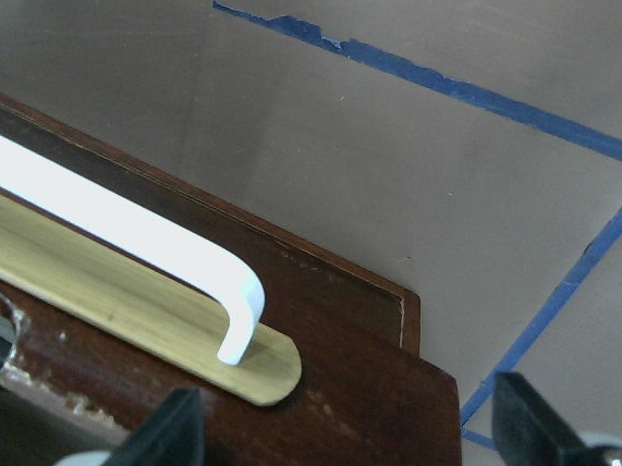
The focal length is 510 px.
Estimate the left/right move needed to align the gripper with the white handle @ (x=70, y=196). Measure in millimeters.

left by 77

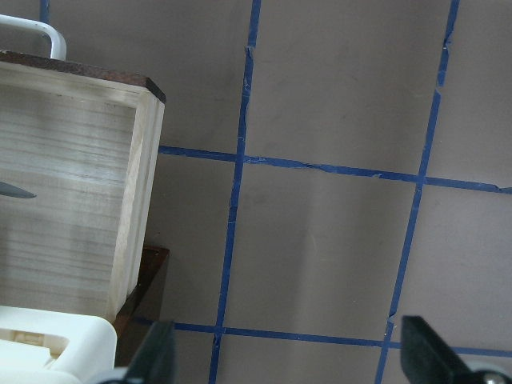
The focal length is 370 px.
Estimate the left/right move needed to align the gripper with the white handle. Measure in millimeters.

left by 210

